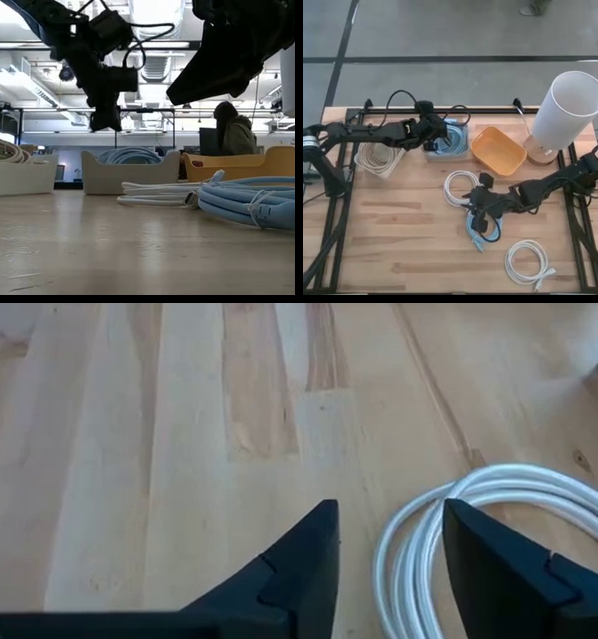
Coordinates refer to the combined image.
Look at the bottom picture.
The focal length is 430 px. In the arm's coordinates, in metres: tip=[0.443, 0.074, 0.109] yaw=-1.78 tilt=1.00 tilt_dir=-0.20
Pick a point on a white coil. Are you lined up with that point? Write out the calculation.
White coil: at (553, 489)
Going straight down, the gripper lands at: (385, 637)
Gap right in the image ≈ 0.101 m
Gap up in the image ≈ 0.080 m
Image right, in the arm's axes = (cos(yaw), sin(yaw)) = (cos(-1.78), sin(-1.78)) = (-0.208, -0.978)
Image up, in the arm's axes = (-sin(yaw), cos(yaw)) = (0.978, -0.208)
Move = gap right × image right + gap up × image up = 0.101 × (-0.208, -0.978) + 0.080 × (0.978, -0.208) = (0.057, -0.115) m
New position = tip + move = (0.443, 0.074) + (0.057, -0.115) = (0.500, -0.041) m
Length of the move = √(0.057² + (-0.115)²) = 0.128 m
Lined up (within 0.02 m)? 0.128 ≥ 0.02, so no
